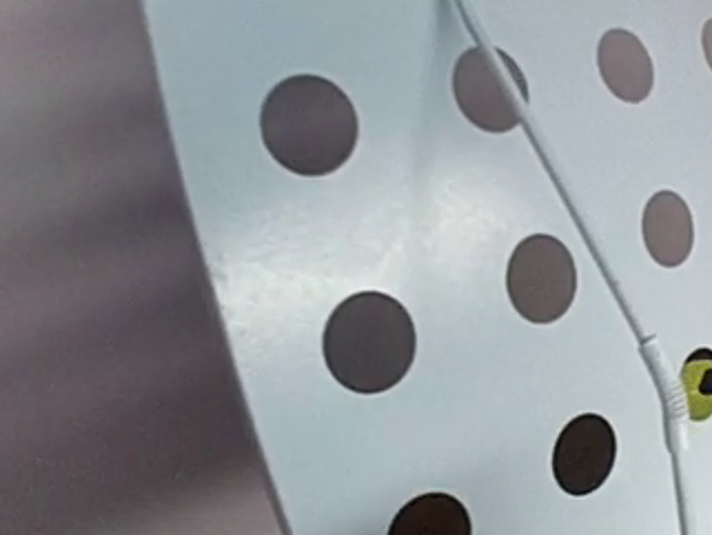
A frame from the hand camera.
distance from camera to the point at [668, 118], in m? 0.181 meters
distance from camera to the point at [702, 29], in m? 0.189 meters
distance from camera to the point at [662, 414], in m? 0.178 meters
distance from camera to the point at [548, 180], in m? 0.164 meters
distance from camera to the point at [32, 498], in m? 0.657 meters
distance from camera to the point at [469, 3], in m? 0.155 meters
